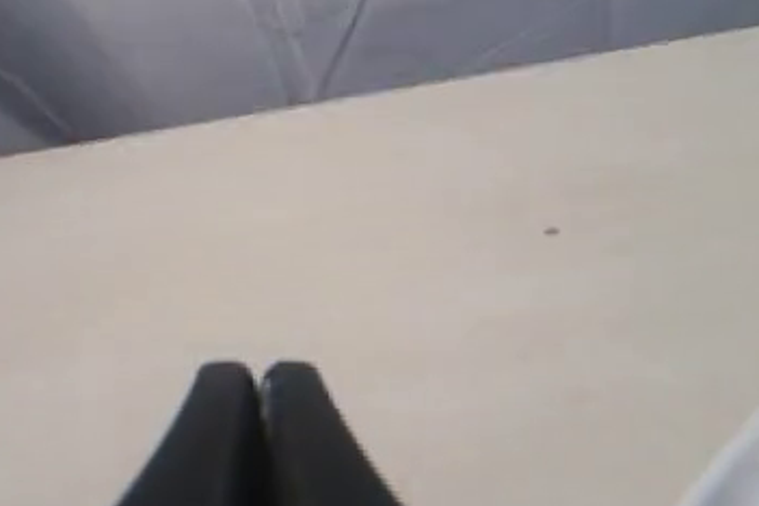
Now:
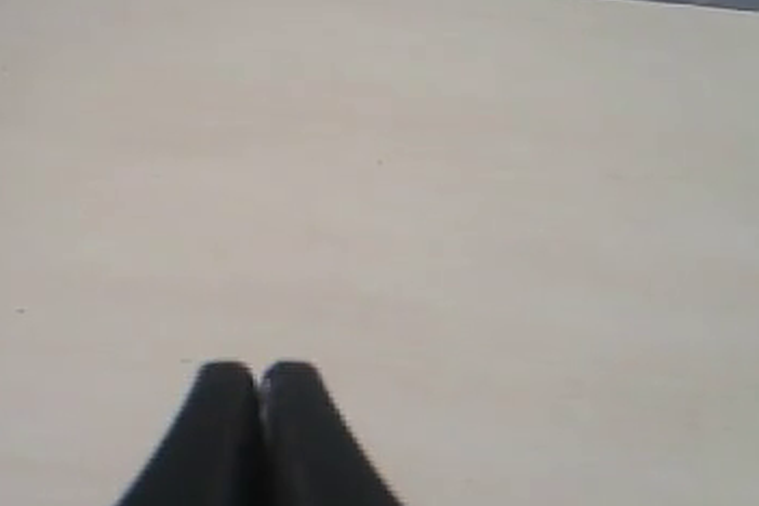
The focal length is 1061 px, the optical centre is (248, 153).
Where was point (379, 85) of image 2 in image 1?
[178, 239]
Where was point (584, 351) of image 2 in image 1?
[402, 441]
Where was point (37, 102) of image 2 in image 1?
out of view
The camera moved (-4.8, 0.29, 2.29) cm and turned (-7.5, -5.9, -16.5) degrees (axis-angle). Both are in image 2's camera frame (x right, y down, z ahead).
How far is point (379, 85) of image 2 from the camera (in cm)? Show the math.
Same point in image 1: (178, 239)
Lens distortion: small
Without the rotation = (178, 239) rotated by (7.5, 5.9, 16.5) degrees = (284, 94)
Parallax in x = 284 - 379 = -95 px
Pixels from centre = 284 - 248 = 36 px
Depth = (focal length * move right - pixels from centre * move ahead) / parallax = (1061 * (-4.8) - 36 * 2.29) / (-95) = (-5092.8 - 82.44) / (-95) = -5175.24 / (-95) = 54.5 cm
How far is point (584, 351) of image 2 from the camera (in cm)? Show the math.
Same point in image 1: (402, 441)
Lens distortion: small
Without the rotation = (402, 441) rotated by (7.5, 5.9, 16.5) degrees = (440, 348)
Parallax in x = 440 - 584 = -144 px
Pixels from centre = 440 - 248 = 192 px
Depth = (focal length * move right - pixels from centre * move ahead) / parallax = (1061 * (-4.8) - 192 * 2.29) / (-144) = (-5092.8 - 439.68) / (-144) = -5532.48 / (-144) = 38.4 cm
